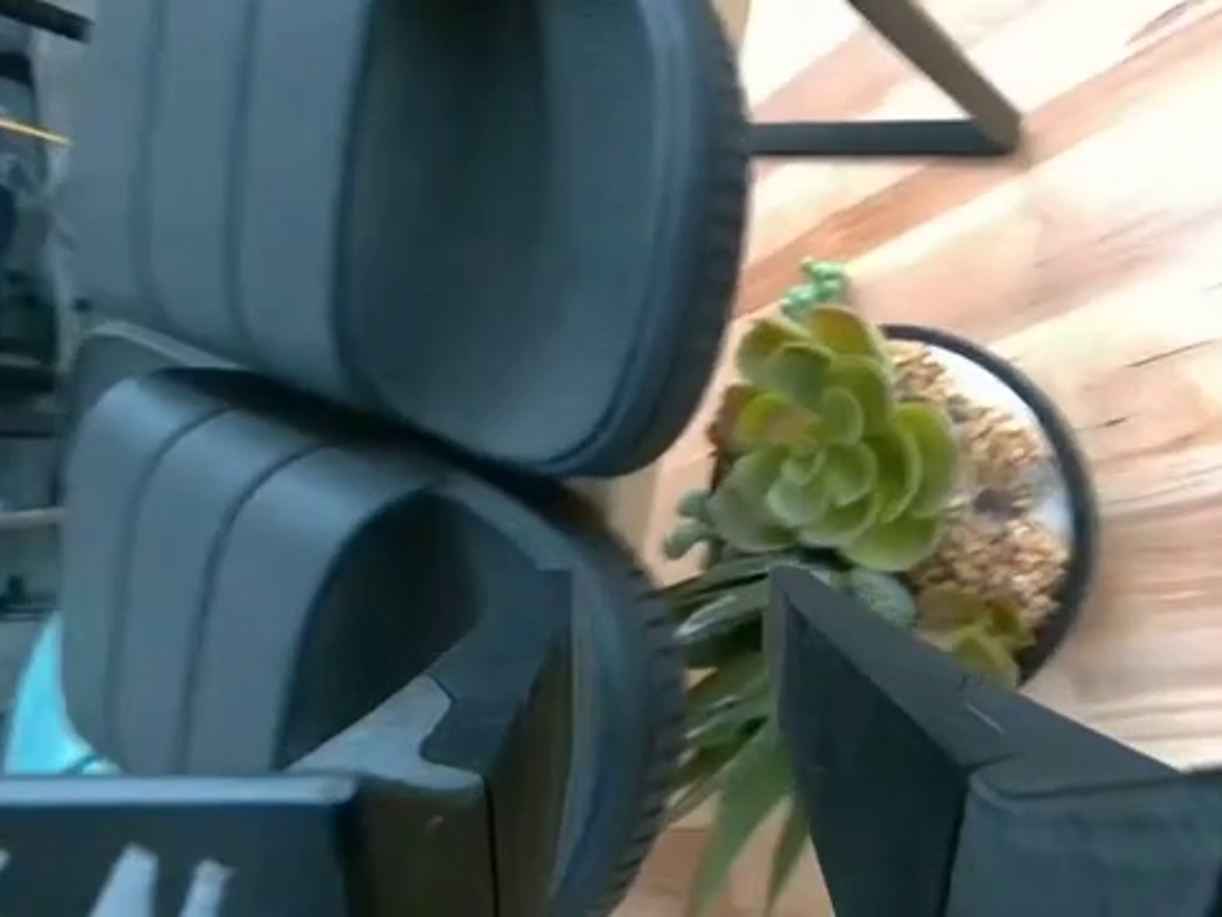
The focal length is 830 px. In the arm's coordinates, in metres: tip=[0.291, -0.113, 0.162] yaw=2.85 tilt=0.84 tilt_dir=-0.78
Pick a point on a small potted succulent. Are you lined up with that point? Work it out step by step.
Small potted succulent: pixel (899, 467)
Spot straight below the gripper: (1000, 542)
Error right in the image ≈ -0.018 m
Error up in the image ≈ 0.018 m
Image right, in the arm's axes = (cos(yaw), sin(yaw)) = (cos(2.85), sin(2.85)) = (-0.958, 0.287)
Image up, in the arm's axes = (-sin(yaw), cos(yaw)) = (-0.287, -0.958)
Move = error right × image right + error up × image up = -0.018 × (-0.958, 0.287) + 0.018 × (-0.287, -0.958) = (0.012, -0.022) m
Target = tip + move = (0.291, -0.113) + (0.012, -0.022) = (0.303, -0.135) m
Length of the move = √(0.012² + (-0.022)²) = 0.025 m
Lined up (within 0.02 m)? 0.025 ≥ 0.02, so no
